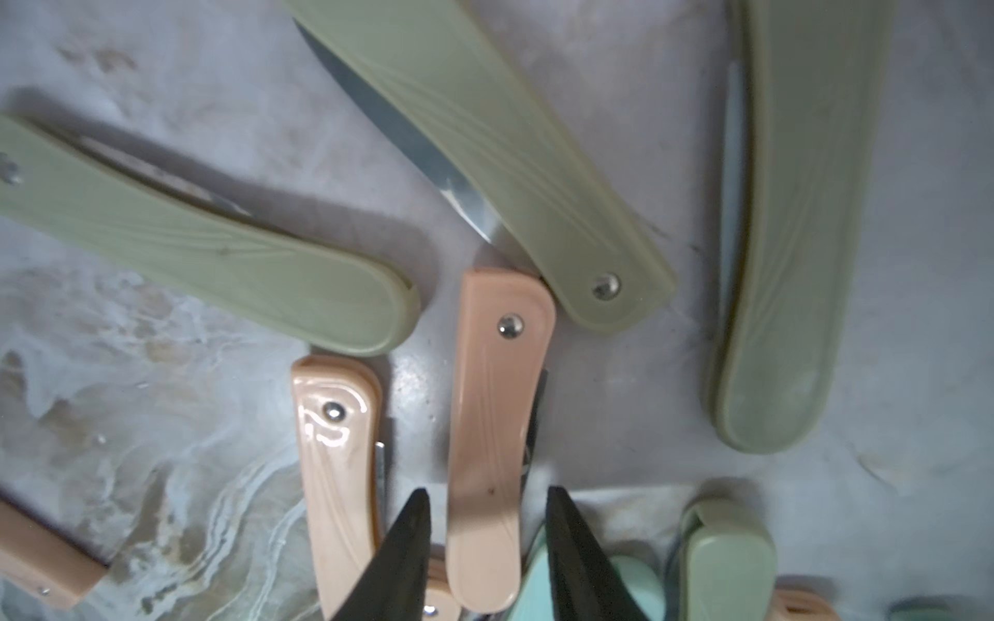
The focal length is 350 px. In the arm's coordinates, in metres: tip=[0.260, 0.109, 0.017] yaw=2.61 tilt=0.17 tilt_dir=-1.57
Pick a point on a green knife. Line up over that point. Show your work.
Green knife: at (77, 188)
Where the gripper would land: (491, 507)
Error right in the picture ≈ -0.087 m
Error up in the picture ≈ 0.077 m
Picture right, in the arm's axes = (cos(yaw), sin(yaw)) = (cos(2.61), sin(2.61)) = (-0.862, 0.507)
Picture up, in the arm's axes = (-sin(yaw), cos(yaw)) = (-0.507, -0.862)
Move = error right × picture right + error up × picture up = -0.087 × (-0.862, 0.507) + 0.077 × (-0.507, -0.862) = (0.036, -0.110) m
New position = tip + move = (0.260, 0.109) + (0.036, -0.110) = (0.296, -0.001) m
Length of the move = √(0.036² + (-0.110)²) = 0.116 m
Lined up to begin with (within 0.02 m)? 0.116 ≥ 0.02, so no
